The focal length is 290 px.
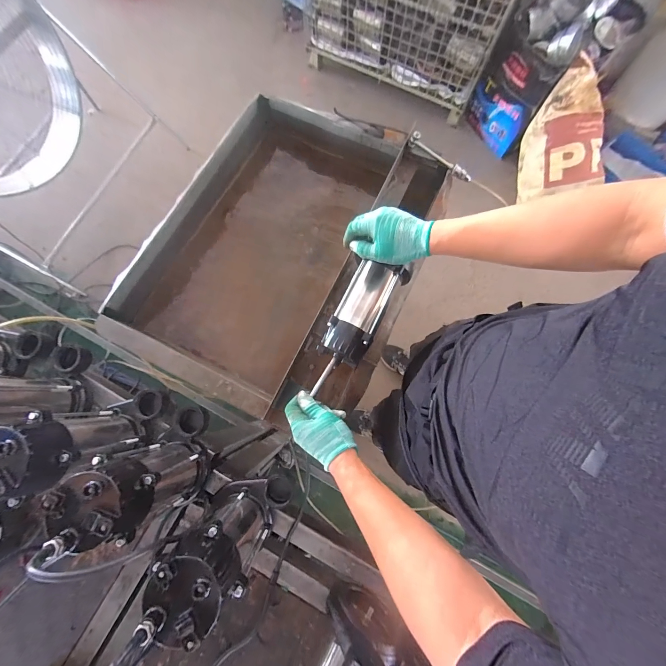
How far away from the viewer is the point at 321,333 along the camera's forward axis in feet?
2.002

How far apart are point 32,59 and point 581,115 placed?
2.185 metres

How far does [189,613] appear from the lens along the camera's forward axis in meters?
0.306

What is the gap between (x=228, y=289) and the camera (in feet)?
2.630

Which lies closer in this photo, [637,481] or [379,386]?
[637,481]

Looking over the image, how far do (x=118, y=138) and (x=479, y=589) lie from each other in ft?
7.633

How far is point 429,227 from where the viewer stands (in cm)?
45.3

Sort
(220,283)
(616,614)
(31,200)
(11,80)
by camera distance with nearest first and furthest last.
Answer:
(616,614), (220,283), (11,80), (31,200)

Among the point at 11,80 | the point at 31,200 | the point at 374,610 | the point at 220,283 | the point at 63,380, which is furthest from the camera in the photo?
the point at 31,200

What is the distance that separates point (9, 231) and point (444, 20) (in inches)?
82.54

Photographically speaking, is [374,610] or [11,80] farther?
[11,80]

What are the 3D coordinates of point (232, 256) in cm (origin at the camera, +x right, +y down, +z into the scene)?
(-27.6, -20.9, 79.6)

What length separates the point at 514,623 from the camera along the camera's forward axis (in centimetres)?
27.5

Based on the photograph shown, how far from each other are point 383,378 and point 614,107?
5.715 feet

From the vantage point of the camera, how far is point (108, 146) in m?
1.613

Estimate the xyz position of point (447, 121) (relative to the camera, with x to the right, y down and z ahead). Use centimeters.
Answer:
(63.6, -116.9, 161.0)

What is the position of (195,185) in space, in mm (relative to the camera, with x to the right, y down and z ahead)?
(-326, -350, 692)

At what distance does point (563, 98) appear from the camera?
1.207 metres

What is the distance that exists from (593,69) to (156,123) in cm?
189.1

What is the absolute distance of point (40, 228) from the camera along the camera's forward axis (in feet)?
4.629

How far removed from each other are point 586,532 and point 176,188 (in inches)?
78.51

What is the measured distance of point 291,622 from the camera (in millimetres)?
497

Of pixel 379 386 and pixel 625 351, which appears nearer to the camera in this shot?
pixel 625 351
